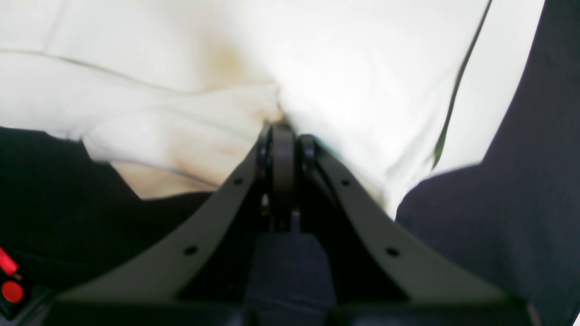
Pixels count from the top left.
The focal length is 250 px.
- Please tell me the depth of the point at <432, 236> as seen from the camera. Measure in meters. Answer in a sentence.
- The point at <432, 236> lies at roughly 0.203 meters from the camera.
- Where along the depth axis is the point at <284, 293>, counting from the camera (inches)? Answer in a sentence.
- In this image, the depth of the point at <284, 293> is roughly 9.0 inches.
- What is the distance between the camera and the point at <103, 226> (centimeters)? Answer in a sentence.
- The z-distance from the camera to the point at <103, 226> is 21.2 centimeters.
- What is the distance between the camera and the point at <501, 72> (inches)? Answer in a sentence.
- Relative to the camera, the point at <501, 72> sits at a depth of 6.4 inches.
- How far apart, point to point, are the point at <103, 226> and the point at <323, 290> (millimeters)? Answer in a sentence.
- The distance separating the point at <103, 226> and the point at <323, 290> is roughly 200 millimeters.
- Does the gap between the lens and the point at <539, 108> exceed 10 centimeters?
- yep
